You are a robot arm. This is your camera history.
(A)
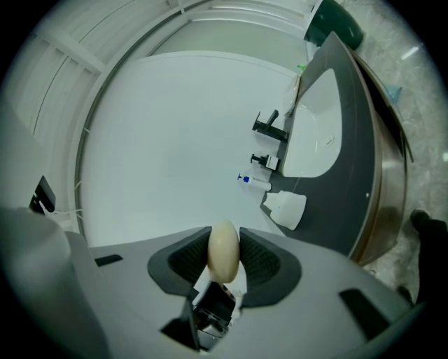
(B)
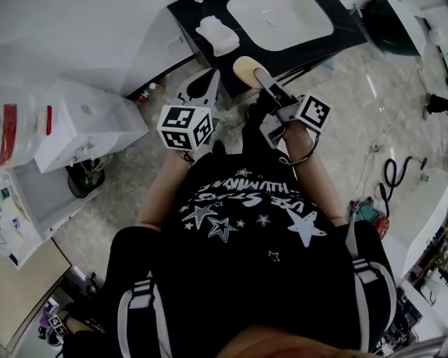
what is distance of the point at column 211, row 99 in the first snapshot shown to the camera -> 55.3 cm
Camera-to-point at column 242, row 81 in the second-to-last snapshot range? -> 53.2 cm
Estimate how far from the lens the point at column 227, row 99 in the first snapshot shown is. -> 54.8 cm
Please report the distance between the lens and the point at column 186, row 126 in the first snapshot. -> 57.3 cm
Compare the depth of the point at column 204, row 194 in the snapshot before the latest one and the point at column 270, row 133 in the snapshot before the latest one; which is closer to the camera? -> the point at column 270, row 133 in the snapshot before the latest one
